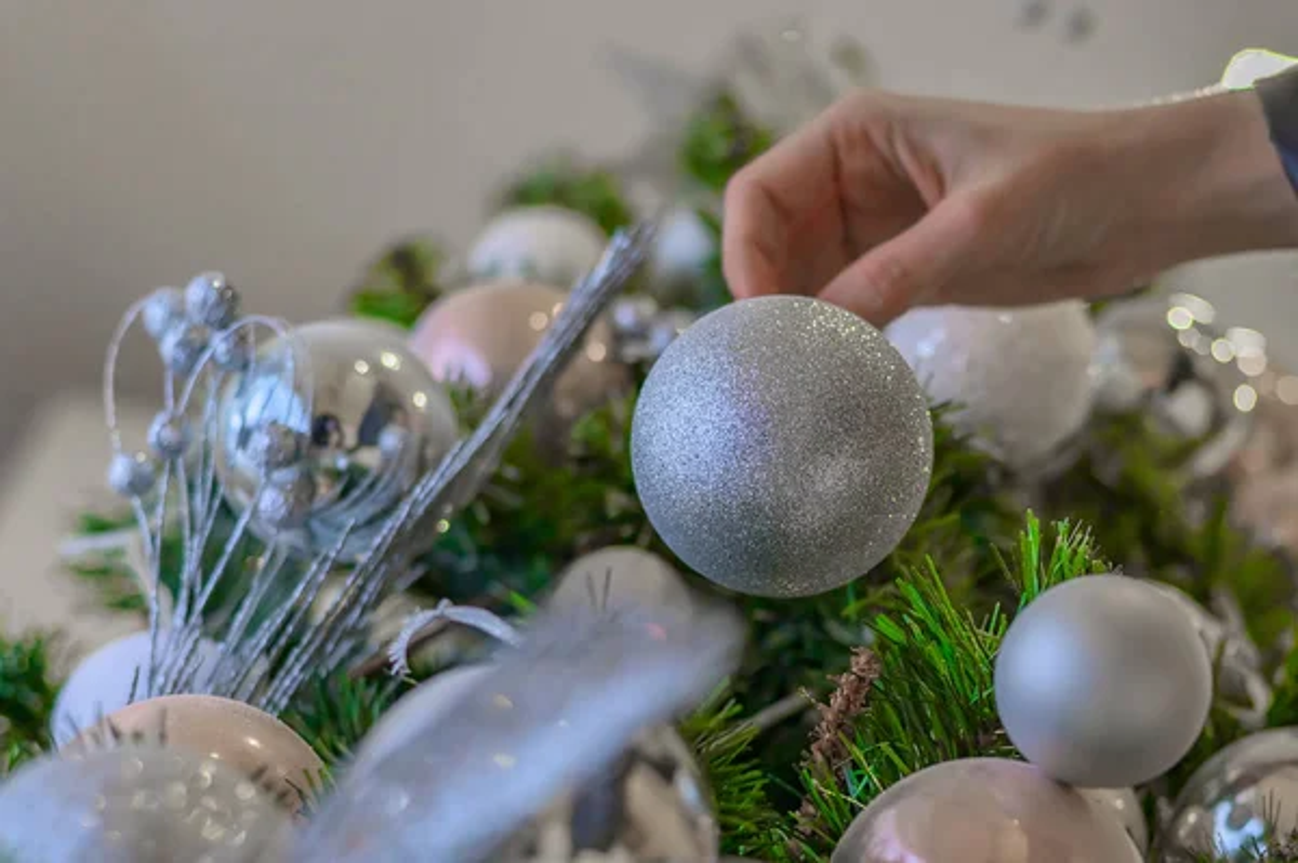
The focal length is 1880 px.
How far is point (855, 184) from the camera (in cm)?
75.0
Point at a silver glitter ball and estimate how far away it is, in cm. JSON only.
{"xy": [782, 446], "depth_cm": 54.7}
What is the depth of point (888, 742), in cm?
59.1
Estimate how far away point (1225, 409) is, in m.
0.96
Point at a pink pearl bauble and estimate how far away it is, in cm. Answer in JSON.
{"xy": [219, 738], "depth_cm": 52.9}
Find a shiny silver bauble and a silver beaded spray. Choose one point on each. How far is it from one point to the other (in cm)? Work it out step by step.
Shiny silver bauble: at (329, 433), depth ≈ 67.8 cm
Silver beaded spray: at (286, 487), depth ≈ 66.4 cm
Difference in the image plane ≈ 2.3 cm
Depth difference = 67.8 − 66.4 = 1.4 cm
Total distance = √(difference in the image plane² + depth difference²) = √(2.3² + 1.4²) = 2.7 cm
